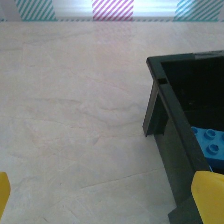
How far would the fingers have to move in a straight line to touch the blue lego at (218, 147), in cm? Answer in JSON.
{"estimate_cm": 13.1}
